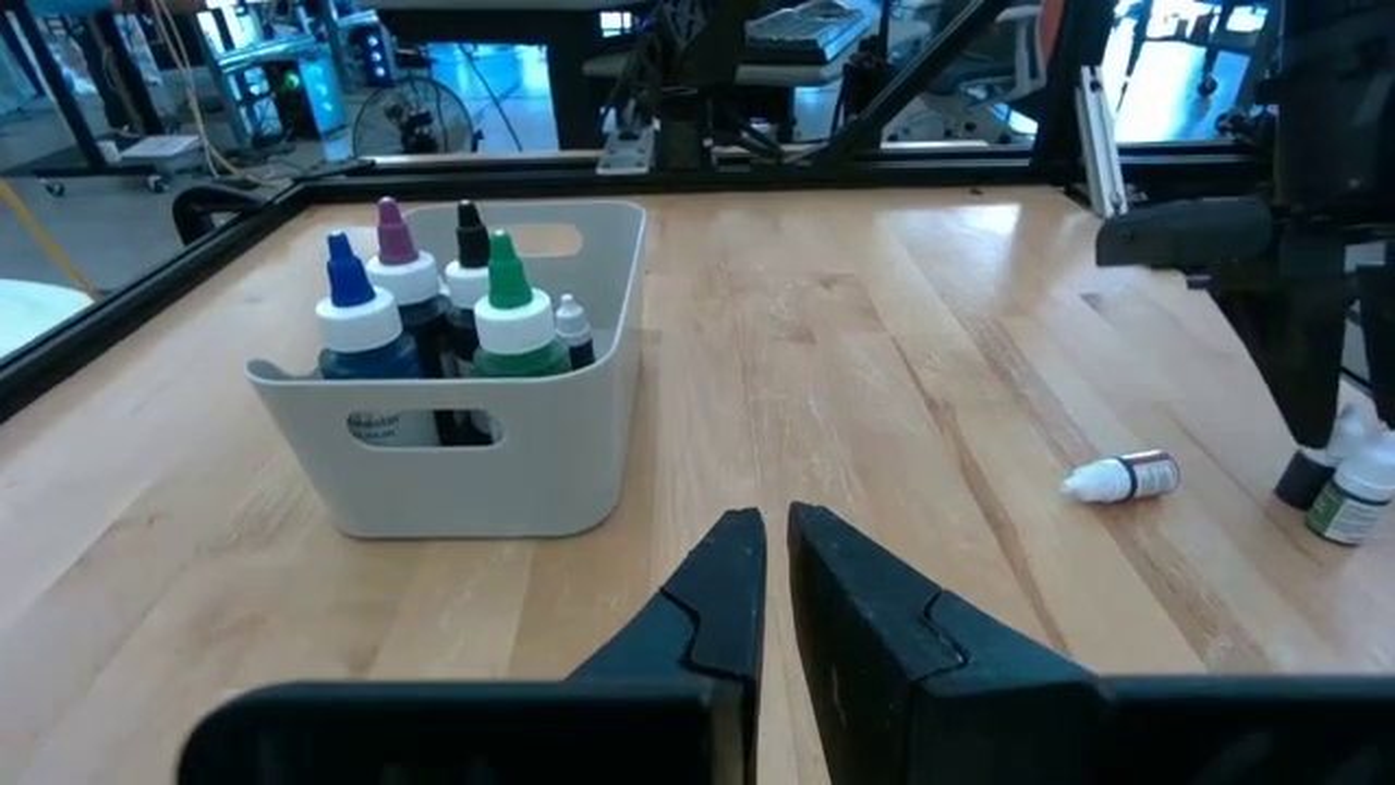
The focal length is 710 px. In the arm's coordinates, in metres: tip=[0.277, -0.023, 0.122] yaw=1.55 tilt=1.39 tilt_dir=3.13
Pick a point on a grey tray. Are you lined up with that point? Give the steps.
Grey tray: at (437, 472)
Where the gripper would land, going straight down: below the picture
Gap right in the picture ≈ -0.113 m
Gap up in the picture ≈ 0.132 m
Picture right, in the arm's axes = (cos(yaw), sin(yaw)) = (cos(1.55), sin(1.55)) = (0.021, 1.000)
Picture up, in the arm's axes = (-sin(yaw), cos(yaw)) = (-1.000, 0.021)
Move = gap right * picture right + gap up * picture up = -0.113 * (0.021, 1.000) + 0.132 * (-1.000, 0.021) = (-0.134, -0.110) m
Goal = tip + move = (0.277, -0.023) + (-0.134, -0.110) = (0.143, -0.133) m
Distance to move = sqrt((-0.134)^2 + (-0.110)^2) = 0.173 m
Lined up (within 0.02 m)? 0.173 >= 0.02, so no
